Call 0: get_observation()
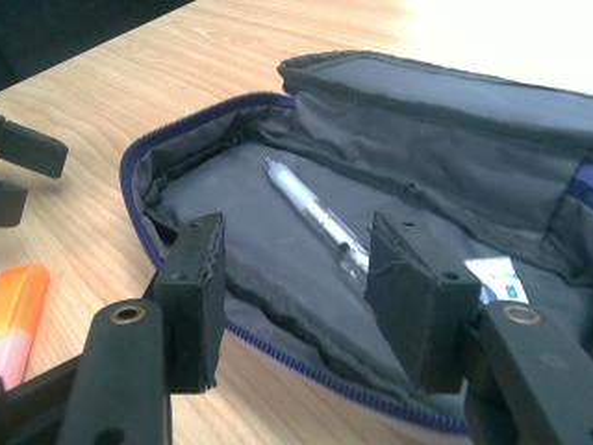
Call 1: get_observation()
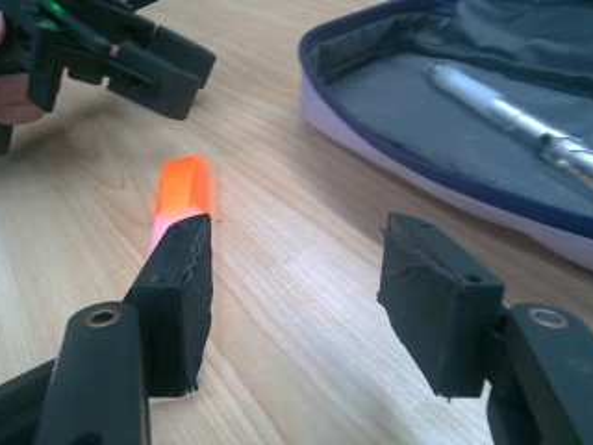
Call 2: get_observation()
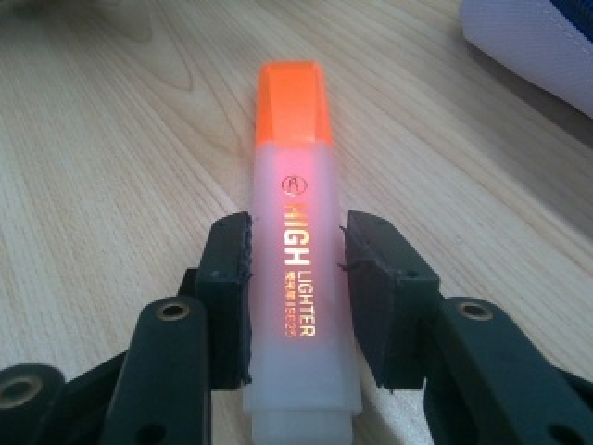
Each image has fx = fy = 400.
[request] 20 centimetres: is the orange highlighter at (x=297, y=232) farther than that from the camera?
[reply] no
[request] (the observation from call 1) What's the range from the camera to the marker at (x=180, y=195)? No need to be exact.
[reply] 19 centimetres
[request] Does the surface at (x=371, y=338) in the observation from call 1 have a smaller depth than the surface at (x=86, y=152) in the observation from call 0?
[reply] yes
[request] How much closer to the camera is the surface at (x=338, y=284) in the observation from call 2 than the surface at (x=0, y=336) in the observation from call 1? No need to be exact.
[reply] 7 centimetres
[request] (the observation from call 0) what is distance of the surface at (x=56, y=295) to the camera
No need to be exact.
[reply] 20 centimetres
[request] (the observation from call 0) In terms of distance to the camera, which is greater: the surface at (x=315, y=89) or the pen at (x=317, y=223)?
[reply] the surface at (x=315, y=89)
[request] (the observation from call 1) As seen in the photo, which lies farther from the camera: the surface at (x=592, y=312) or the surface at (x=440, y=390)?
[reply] the surface at (x=592, y=312)
